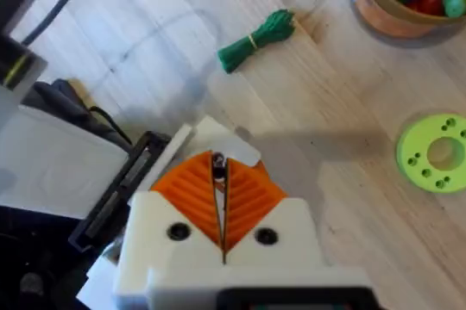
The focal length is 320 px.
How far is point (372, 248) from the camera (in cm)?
38.1
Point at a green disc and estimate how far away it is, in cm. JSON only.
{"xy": [442, 145], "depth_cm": 35.9}
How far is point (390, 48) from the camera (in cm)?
36.7
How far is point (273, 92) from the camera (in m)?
0.392
